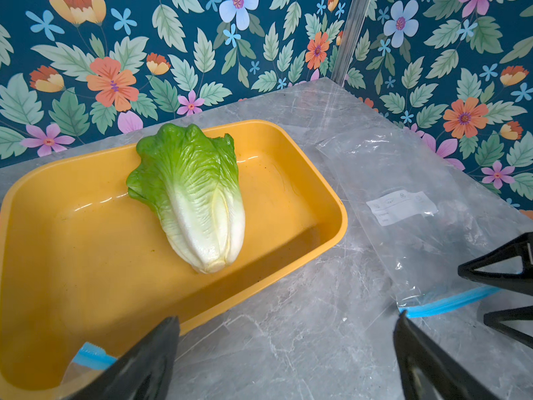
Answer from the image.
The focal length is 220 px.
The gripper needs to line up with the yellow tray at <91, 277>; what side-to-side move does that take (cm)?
left by 24 cm
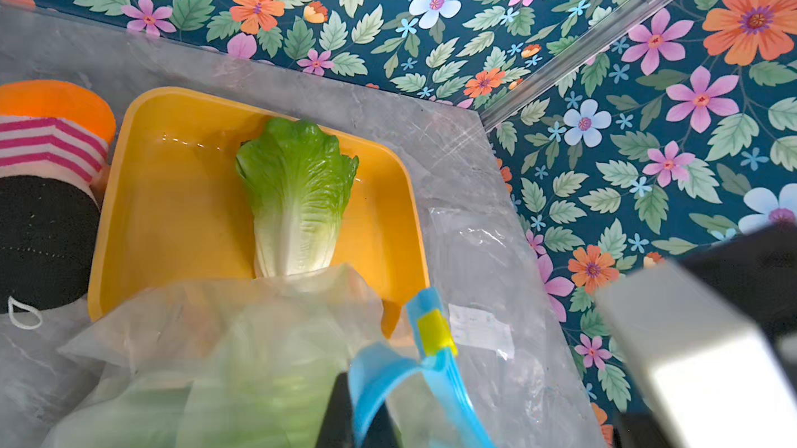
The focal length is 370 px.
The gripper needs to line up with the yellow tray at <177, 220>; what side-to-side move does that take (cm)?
left by 20 cm
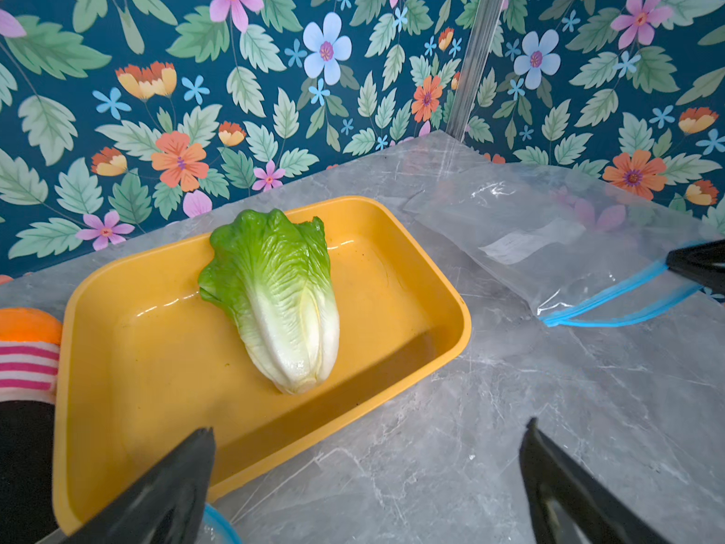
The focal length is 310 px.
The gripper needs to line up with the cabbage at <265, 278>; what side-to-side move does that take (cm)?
left by 10 cm
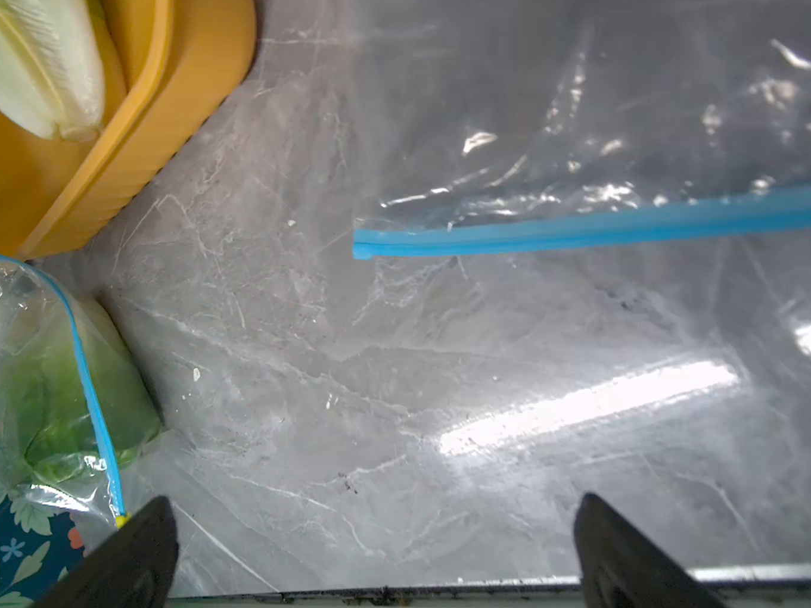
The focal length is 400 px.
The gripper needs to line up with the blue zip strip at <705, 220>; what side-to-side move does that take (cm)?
right by 12 cm
